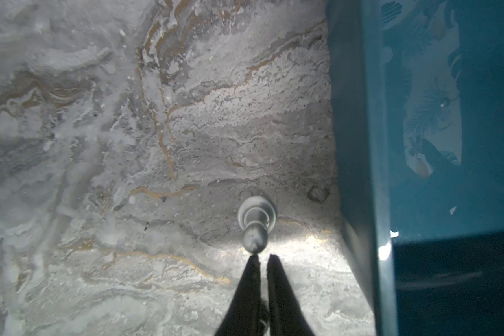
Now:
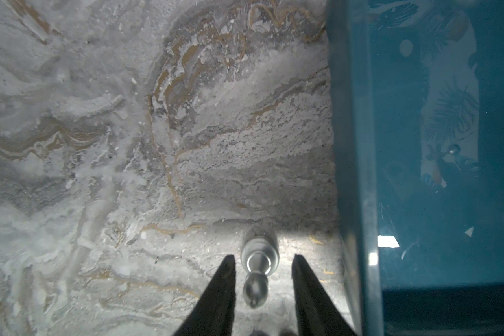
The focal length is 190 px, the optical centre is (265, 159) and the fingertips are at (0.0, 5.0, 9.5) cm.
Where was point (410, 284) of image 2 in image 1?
[406, 237]
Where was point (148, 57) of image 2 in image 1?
[139, 8]
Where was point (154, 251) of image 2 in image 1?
[143, 217]
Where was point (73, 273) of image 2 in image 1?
[51, 246]
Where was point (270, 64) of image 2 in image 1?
[266, 18]
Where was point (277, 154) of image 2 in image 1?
[274, 110]
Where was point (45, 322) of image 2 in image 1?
[17, 302]
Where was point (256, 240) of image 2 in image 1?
[254, 199]
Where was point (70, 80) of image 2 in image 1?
[50, 31]
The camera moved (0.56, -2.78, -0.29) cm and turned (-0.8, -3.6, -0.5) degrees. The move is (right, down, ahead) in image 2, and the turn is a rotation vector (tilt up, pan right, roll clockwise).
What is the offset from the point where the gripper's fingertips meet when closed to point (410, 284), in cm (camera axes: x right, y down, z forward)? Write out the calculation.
In image 1: (406, 237)
Lens distortion: small
Without the rotation = (406, 237) rotated by (0.8, 3.6, 0.5) degrees = (424, 239)
Disparity in y = 239 - 284 = -45 px
Pixels from centre = 239 - 159 = 80 px
Depth = (focal length * move down - pixels from centre * move ahead) / disparity = (190 * (-2.78) - 80 * (-0.29)) / (-45) = (-528.2 - (-23.2)) / (-45) = -505 / (-45) = 11.2 cm
Right of the camera: about 8.6 cm
Down from the camera: about 6.9 cm
From the fingertips = (right, down, depth) - fingertips = (8.6, 6.9, 11.2) - (0.0, 5.0, 9.5) = (8.6, 1.9, 1.7) cm
Between the fingers? no
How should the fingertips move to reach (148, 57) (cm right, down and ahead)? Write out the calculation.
In image 1: (139, 8)
Lens distortion: small
Without the rotation = (139, 8) rotated by (0.8, 3.6, 0.5) degrees = (156, 9)
Disparity in y = 9 - 57 = -48 px
Pixels from centre = 9 - 159 = -150 px
Depth = (focal length * move down - pixels from centre * move ahead) / disparity = (190 * (-2.78) - (-150) * (-0.29)) / (-48) = (-528.2 - 43.5) / (-48) = -571.7 / (-48) = 11.9 cm
Right of the camera: about -7.3 cm
Down from the camera: about -6.0 cm
From the fingertips = (right, down, depth) - fingertips = (-7.3, -6.0, 11.9) - (0.0, 5.0, 9.5) = (-7.3, -11.0, 2.4) cm
Between the fingers? no
